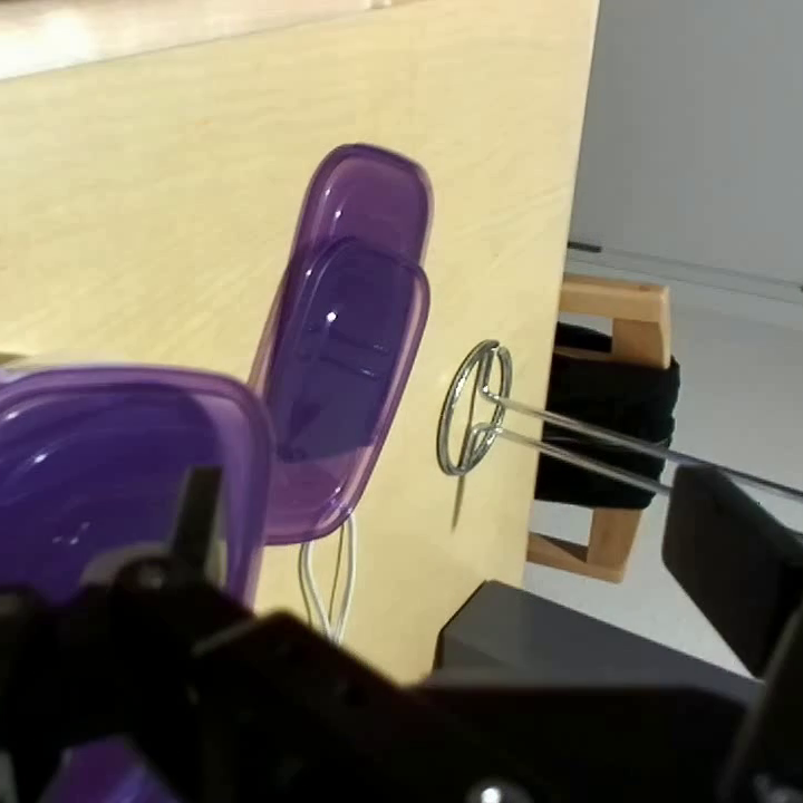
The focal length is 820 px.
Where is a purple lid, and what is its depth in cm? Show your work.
Location: (351, 299)
Edges: (278, 543), (397, 155)
Size in pixels = √((397 − 278)² + (543 − 155)²) = 406 px
Physical size ≈ 27.5 cm
Depth = focal length × physical size ÷ size in pixels = 820 × 27.5 ÷ 406 = 55.5 cm
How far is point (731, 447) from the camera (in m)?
1.73
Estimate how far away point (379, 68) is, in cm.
51.5
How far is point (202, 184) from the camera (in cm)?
42.2
